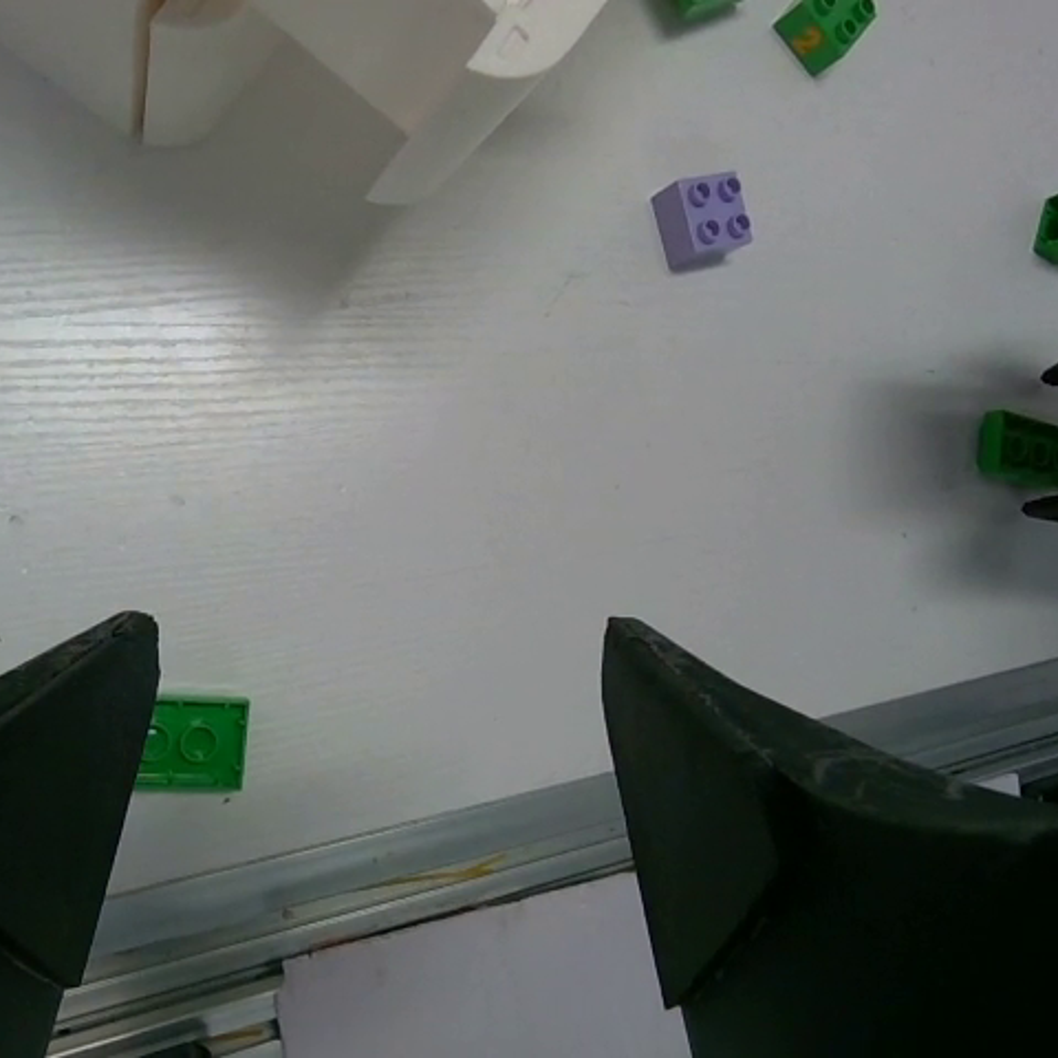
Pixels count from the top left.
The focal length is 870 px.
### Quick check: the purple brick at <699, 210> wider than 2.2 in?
No

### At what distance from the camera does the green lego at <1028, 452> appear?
0.434 m

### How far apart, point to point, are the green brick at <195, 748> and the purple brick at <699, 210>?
0.296 m

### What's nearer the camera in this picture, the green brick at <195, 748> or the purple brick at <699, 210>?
The green brick

